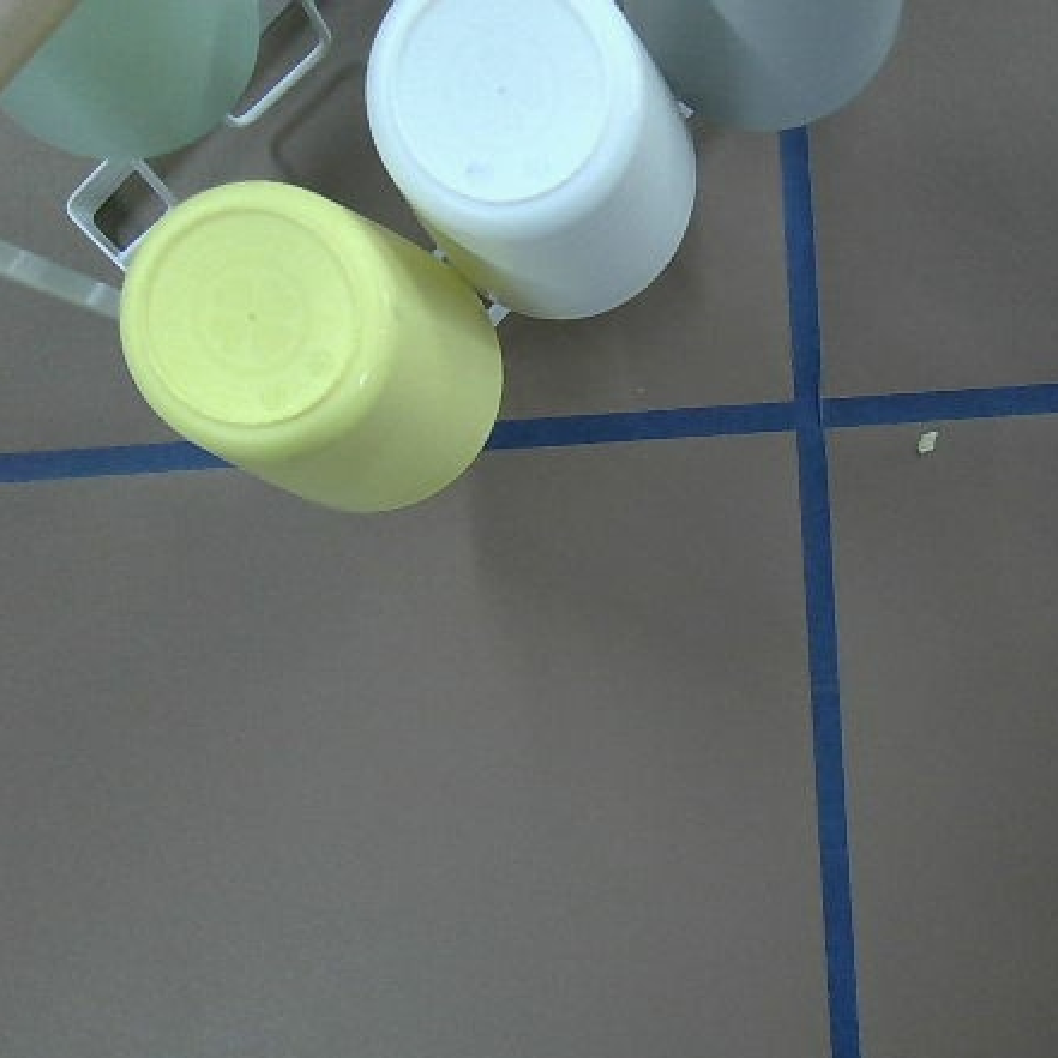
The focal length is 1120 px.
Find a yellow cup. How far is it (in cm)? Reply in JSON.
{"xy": [293, 337], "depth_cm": 22.7}
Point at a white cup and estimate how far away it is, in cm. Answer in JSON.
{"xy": [533, 142], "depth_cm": 22.7}
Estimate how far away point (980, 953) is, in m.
0.382
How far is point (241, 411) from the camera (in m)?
0.226
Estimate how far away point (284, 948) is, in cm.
38.9
